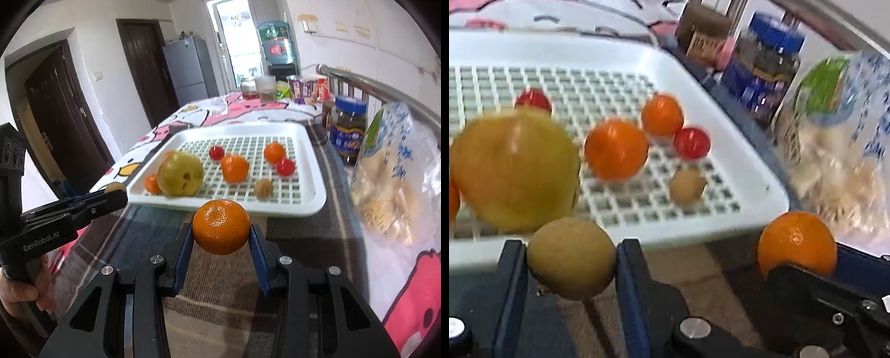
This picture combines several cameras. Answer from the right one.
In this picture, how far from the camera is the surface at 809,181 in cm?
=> 36.6
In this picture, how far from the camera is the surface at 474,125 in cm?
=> 19.4
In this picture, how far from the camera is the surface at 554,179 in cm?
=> 19.5
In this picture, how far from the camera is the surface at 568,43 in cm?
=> 38.2
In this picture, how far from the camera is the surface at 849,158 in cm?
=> 34.8
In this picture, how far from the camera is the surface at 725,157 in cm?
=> 35.5
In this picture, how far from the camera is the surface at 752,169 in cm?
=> 33.3
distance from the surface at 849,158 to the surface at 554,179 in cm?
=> 27.4
